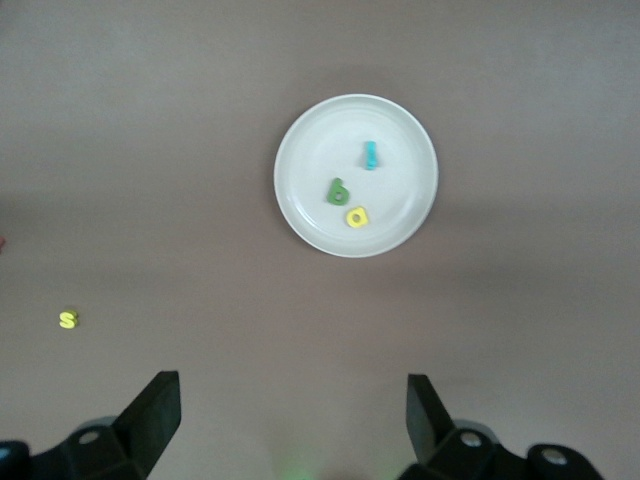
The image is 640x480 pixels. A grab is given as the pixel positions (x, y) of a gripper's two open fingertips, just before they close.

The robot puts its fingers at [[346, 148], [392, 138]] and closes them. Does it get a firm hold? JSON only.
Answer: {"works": false, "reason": "blocked"}

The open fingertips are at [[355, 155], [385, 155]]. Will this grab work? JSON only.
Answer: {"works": true}

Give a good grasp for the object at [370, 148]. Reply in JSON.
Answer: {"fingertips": [[357, 155], [383, 155]]}

